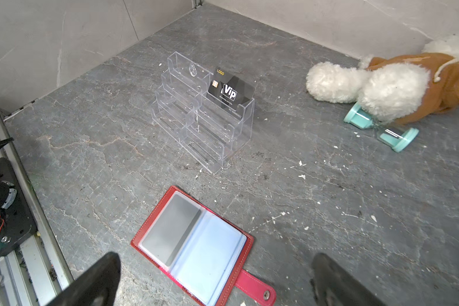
- the red card holder near 257,289 height off gripper centerline, wrist view (metres; use signs: + is up): -0.173
- remaining stroke from fingertips to the red card holder near 257,289 (metres): 0.085
- TCP approach offset of the grey credit card near 168,233 (metres): 0.151
